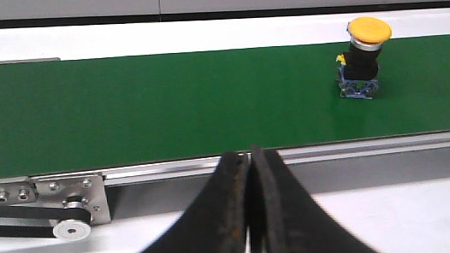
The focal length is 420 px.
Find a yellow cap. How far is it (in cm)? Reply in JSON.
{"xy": [369, 30], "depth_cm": 38.4}
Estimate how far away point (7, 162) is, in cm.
33.4
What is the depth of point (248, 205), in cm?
10.7
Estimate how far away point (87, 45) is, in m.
0.578
